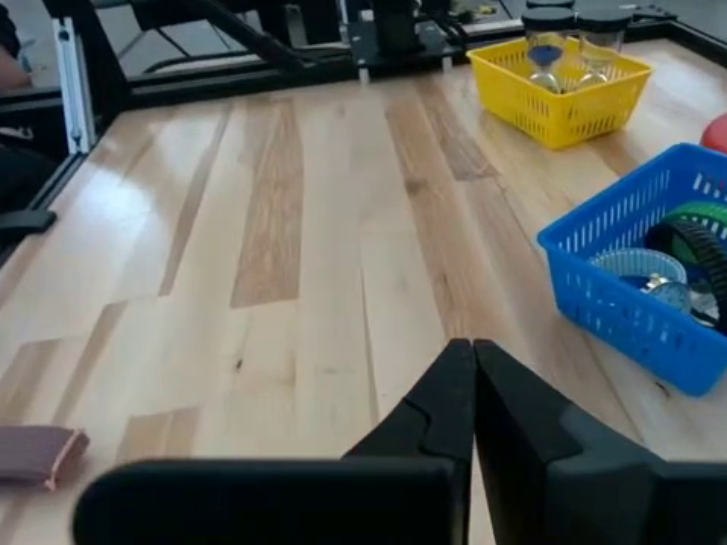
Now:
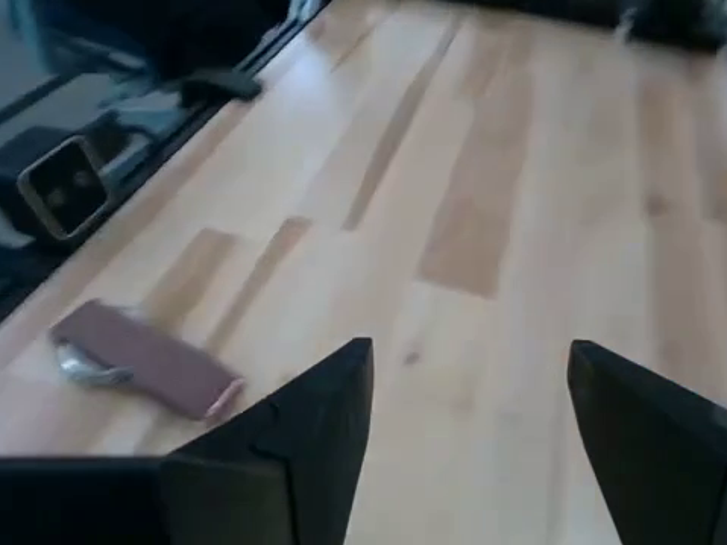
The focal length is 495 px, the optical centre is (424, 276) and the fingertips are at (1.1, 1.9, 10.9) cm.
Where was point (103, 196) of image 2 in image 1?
out of view
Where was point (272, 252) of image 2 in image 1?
[97, 336]
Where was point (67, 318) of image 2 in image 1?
out of view
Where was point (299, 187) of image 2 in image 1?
[111, 279]
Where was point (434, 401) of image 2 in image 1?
[263, 388]
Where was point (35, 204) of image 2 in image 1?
out of view
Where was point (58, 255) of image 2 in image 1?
out of view
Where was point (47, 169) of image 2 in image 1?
out of view
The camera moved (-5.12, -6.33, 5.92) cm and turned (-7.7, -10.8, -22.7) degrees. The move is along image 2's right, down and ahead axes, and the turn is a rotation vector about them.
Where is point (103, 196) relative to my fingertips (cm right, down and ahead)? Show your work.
In image 1: out of view, so can't triangulate
Estimated depth ~ 28.1 cm
Right of the camera ~ -18.4 cm
Down from the camera ~ -4.6 cm
Offset = (right, down, depth) - fingertips = (-18.4, -4.6, 28.1) - (1.1, 1.9, 10.9) = (-19.5, -6.5, 17.2) cm
Between the fingers? no
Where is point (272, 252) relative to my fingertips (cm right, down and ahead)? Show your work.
In image 1: (97, 336)
Lens distortion: small
Corrected for the turn = (97, 336) rotated by (7.7, 10.8, 22.7) degrees = (228, 166)
Disparity in y = 166 - 252 = -86 px
Pixels from centre = 166 - 276 = -110 px
Depth = (focal length * move down - pixels from centre * move ahead) / disparity = (495 * (-6.33) - (-110) * 5.92) / (-86) = (-3133.35 - (-651.2)) / (-86) = -2482.15 / (-86) = 28.9 cm
Right of the camera = (x - centre x) * depth / focal length = (272 - 424) * 28.9 / 495 = -8.9 cm
Down from the camera = (y - centre y) * depth / focal length = (252 - 276) * 28.9 / 495 = -1.4 cm
Offset = (right, down, depth) - fingertips = (-8.9, -1.4, 28.9) - (1.1, 1.9, 10.9) = (-10.0, -3.3, 18.0) cm
Between the fingers? no
